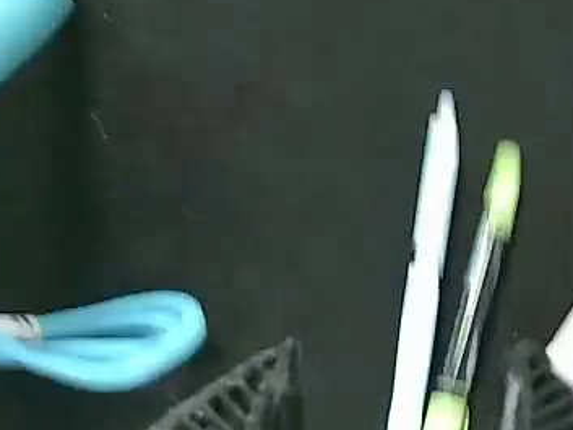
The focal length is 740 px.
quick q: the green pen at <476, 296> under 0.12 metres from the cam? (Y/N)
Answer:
N
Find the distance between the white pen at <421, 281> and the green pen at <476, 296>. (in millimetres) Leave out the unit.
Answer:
20
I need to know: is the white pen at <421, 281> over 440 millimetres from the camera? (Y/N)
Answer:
N
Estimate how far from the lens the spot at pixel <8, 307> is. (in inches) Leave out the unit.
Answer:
10.1
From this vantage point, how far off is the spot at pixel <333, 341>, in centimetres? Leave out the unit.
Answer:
24.7
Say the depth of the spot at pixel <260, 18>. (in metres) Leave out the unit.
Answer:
0.283
